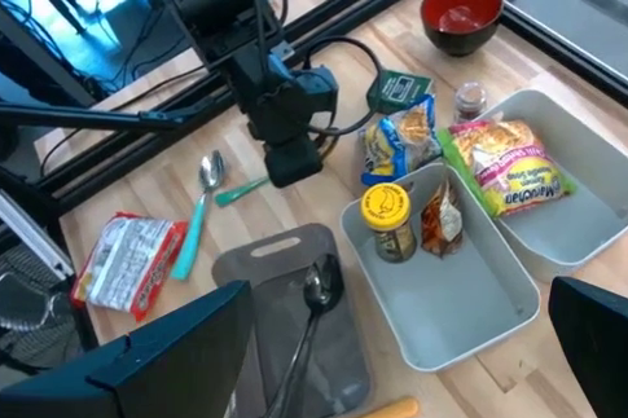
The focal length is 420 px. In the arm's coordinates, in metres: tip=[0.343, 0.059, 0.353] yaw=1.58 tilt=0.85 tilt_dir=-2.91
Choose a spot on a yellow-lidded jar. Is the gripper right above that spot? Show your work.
Yellow-lidded jar: at (383, 205)
Where the gripper would land: (468, 406)
Gap right in the picture ≈ -0.061 m
Gap up in the picture ≈ 0.177 m
Picture right, in the arm's axes = (cos(yaw), sin(yaw)) = (cos(1.58), sin(1.58)) = (-0.009, 1.000)
Picture up, in the arm's axes = (-sin(yaw), cos(yaw)) = (-1.000, -0.009)
Move = gap right · picture right + gap up · picture up = -0.061 · (-0.009, 1.000) + 0.177 · (-1.000, -0.009) = (-0.176, -0.063) m
Target = tip + move = (0.343, 0.059) + (-0.176, -0.063) = (0.167, -0.004) m
Length of the move = √((-0.176)² + (-0.063)²) = 0.187 m
Lined up (within 0.02 m)? 0.187 ≥ 0.02, so no
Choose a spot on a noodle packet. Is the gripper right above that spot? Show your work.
Noodle packet: at (398, 141)
Where the gripper would land: (468, 406)
Gap right in the picture ≈ -0.052 m
Gap up in the picture ≈ 0.288 m
Picture right, in the arm's axes = (cos(yaw), sin(yaw)) = (cos(1.58), sin(1.58)) = (-0.009, 1.000)
Picture up, in the arm's axes = (-sin(yaw), cos(yaw)) = (-1.000, -0.009)
Move = gap right · picture right + gap up · picture up = -0.052 · (-0.009, 1.000) + 0.288 · (-1.000, -0.009) = (-0.288, -0.055) m
Target = tip + move = (0.343, 0.059) + (-0.288, -0.055) = (0.055, 0.004) m
Length of the move = √((-0.288)² + (-0.055)²) = 0.293 m
Lined up (within 0.02 m)? 0.293 ≥ 0.02, so no
